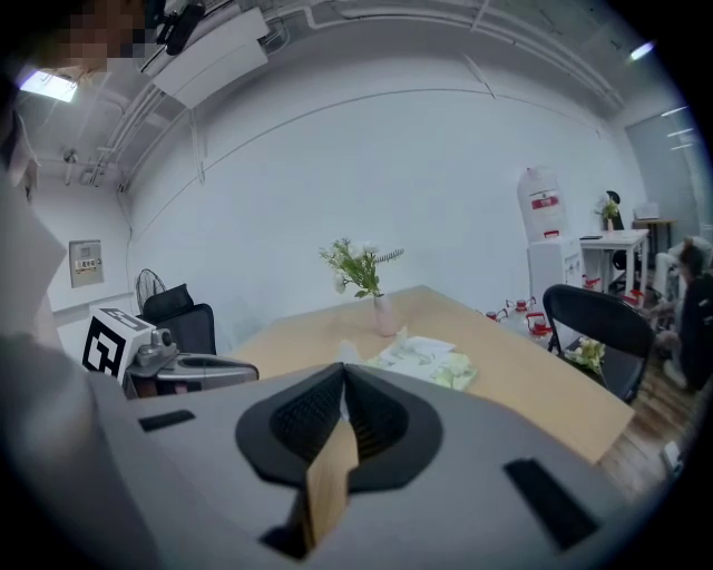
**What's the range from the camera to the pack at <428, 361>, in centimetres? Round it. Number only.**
23

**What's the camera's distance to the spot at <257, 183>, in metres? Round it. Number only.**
0.97

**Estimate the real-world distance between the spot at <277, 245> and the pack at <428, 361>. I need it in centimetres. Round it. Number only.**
105

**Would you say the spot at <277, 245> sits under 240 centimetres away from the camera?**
yes

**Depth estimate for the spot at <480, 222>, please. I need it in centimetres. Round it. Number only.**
88

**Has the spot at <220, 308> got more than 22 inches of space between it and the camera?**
yes

